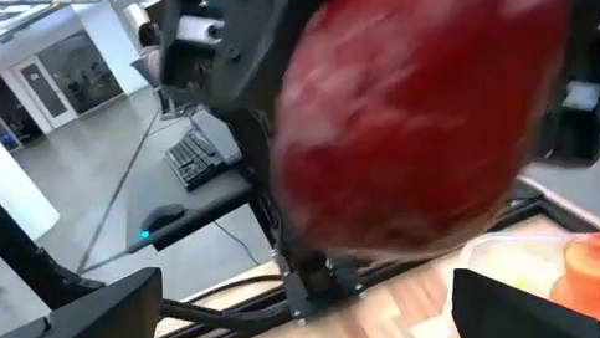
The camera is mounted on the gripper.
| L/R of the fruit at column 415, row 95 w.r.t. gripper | right |
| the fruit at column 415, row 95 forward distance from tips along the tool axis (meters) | 0.005 |
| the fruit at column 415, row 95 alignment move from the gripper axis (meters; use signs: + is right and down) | 0.025, -0.049 |
